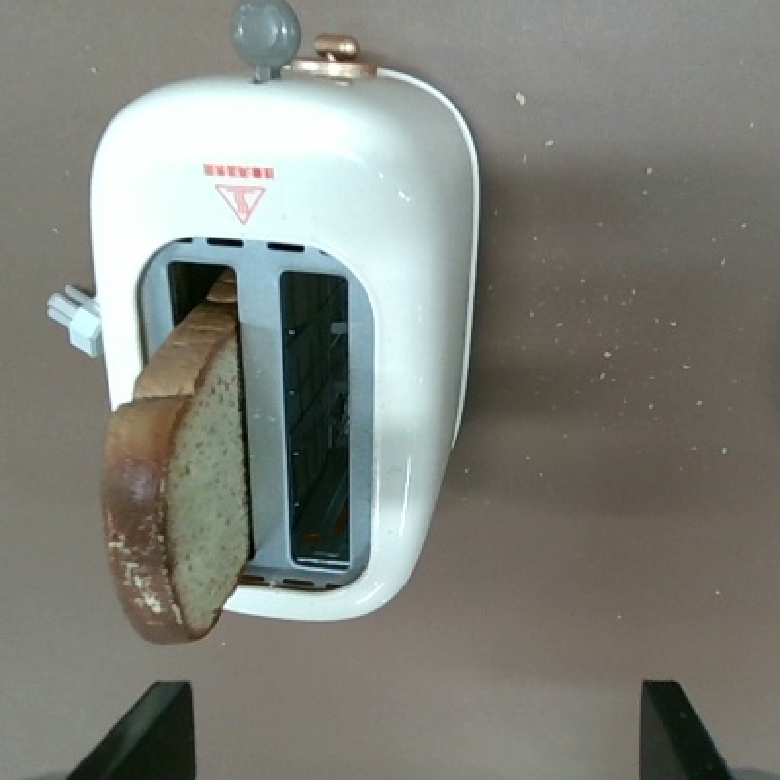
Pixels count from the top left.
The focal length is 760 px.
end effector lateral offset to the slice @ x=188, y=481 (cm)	left: 8.1
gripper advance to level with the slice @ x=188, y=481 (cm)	8.5
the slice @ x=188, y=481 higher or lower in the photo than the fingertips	higher
